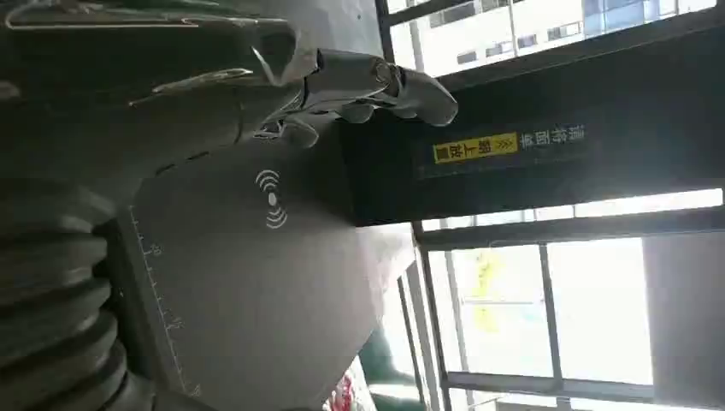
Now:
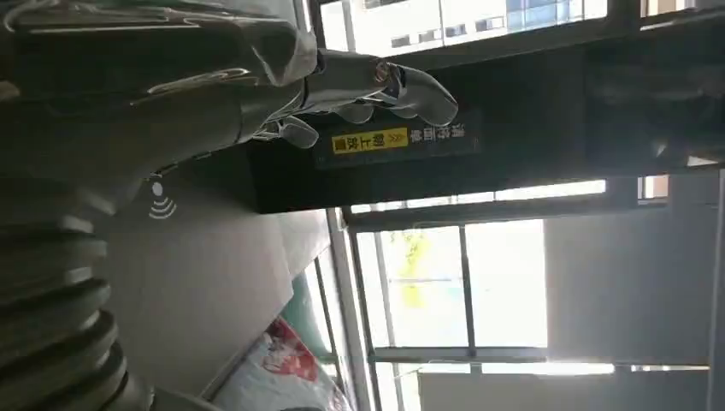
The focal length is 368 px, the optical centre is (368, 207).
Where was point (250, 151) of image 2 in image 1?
[348, 161]
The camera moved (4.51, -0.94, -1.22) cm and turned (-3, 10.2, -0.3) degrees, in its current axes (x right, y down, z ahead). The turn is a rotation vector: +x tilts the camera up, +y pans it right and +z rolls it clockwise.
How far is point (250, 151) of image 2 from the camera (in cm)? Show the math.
Match in image 1: (348, 161)
Lens distortion: small
Corrected for the turn = (348, 161) rotated by (3, -10.2, 0.3) degrees = (281, 139)
Shift in x = 281 - 250 = 31 px
Pixels from centre = 281 - 368 = -87 px
Depth = (focal length · move right - pixels from centre · move ahead) / shift = (368 · 4.51 - (-87) · (-1.22)) / 31 = (1659.68 - 106.14) / 31 = 1553.54 / 31 = 50.1 cm
